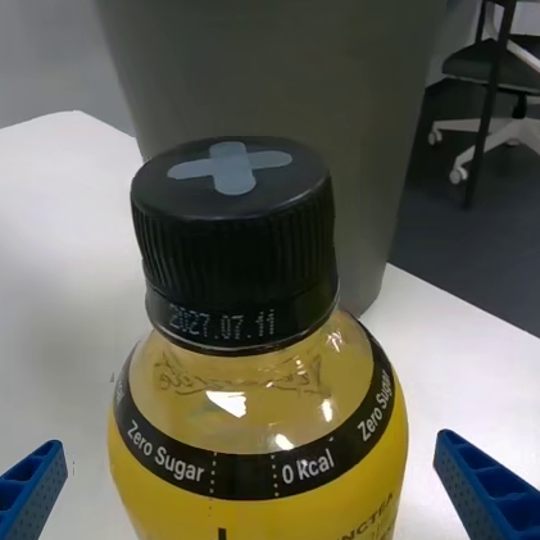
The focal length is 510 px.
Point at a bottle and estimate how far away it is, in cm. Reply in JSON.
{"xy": [263, 461], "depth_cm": 8.2}
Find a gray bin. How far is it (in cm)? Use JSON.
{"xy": [340, 33], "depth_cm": 21.4}
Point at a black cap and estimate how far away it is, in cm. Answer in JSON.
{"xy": [235, 244], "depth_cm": 6.7}
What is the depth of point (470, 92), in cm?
290.6
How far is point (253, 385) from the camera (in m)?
0.084
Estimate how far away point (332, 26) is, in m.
0.210
